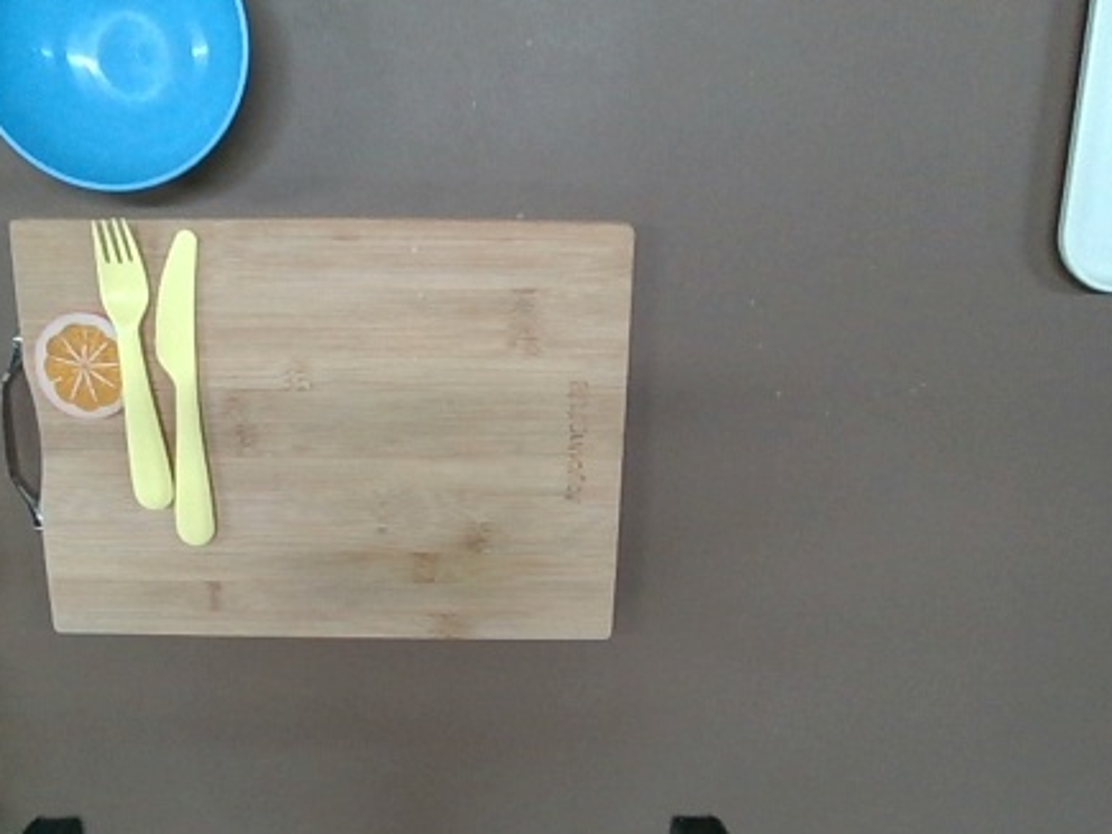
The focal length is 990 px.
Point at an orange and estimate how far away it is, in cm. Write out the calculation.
Pixel: (80, 377)
Edges: (77, 313), (77, 415)
Span in the image = 415 - 313 = 102 px
Physical span ≈ 5.5 cm
Depth = focal length · physical span / span in the image = 990 · 5.5 / 102 = 53.4 cm
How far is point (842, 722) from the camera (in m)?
0.606
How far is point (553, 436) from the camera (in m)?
0.545
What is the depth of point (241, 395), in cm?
53.9
